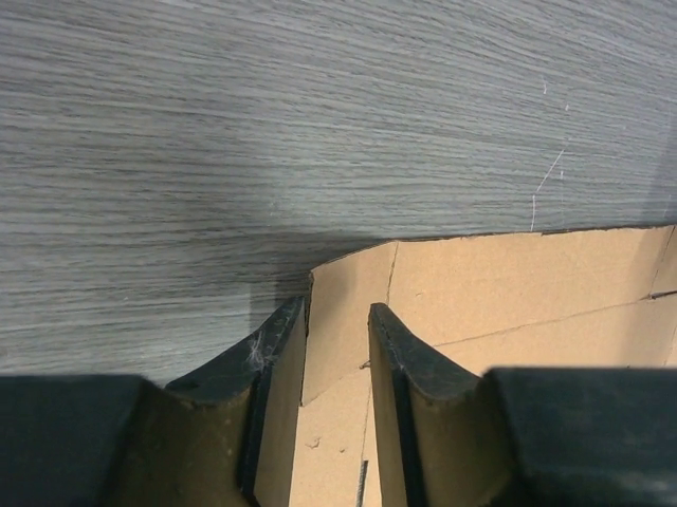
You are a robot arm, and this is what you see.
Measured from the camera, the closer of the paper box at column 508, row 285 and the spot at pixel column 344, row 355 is the spot at pixel column 344, row 355.
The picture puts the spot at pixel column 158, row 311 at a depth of 14.5 cm.
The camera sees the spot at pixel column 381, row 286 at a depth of 18.9 cm.
